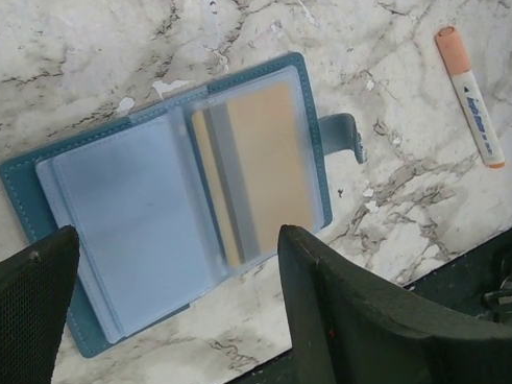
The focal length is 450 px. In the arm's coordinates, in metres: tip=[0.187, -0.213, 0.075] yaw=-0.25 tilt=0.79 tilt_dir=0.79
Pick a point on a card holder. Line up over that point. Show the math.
Card holder: pixel (175, 184)
Spot straight below the gripper: (123, 196)
Gap right in the image ≈ 0.026 m
Gap up in the image ≈ 0.003 m
Image right, in the arm's axes = (cos(yaw), sin(yaw)) = (cos(-0.25), sin(-0.25)) = (0.969, -0.247)
Image up, in the arm's axes = (-sin(yaw), cos(yaw)) = (0.247, 0.969)
Move = gap right × image right + gap up × image up = 0.026 × (0.969, -0.247) + 0.003 × (0.247, 0.969) = (0.026, -0.004) m
Goal = tip + move = (0.187, -0.213) + (0.026, -0.004) = (0.213, -0.217) m
Distance to move = √(0.026² + (-0.004)²) = 0.026 m
Already lined up (within 0.02 m)? 0.026 ≥ 0.02, so no
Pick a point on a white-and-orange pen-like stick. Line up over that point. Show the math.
White-and-orange pen-like stick: pixel (448, 42)
Spot straight below the gripper: (123, 196)
Gap right in the image ≈ 0.215 m
Gap up in the image ≈ 0.076 m
Image right, in the arm's axes = (cos(yaw), sin(yaw)) = (cos(-0.25), sin(-0.25)) = (0.969, -0.247)
Image up, in the arm's axes = (-sin(yaw), cos(yaw)) = (0.247, 0.969)
Move = gap right × image right + gap up × image up = 0.215 × (0.969, -0.247) + 0.076 × (0.247, 0.969) = (0.227, 0.021) m
Goal = tip + move = (0.187, -0.213) + (0.227, 0.021) = (0.414, -0.192) m
Distance to move = √(0.227² + 0.021²) = 0.228 m
Already lined up (within 0.02 m)? 0.228 ≥ 0.02, so no
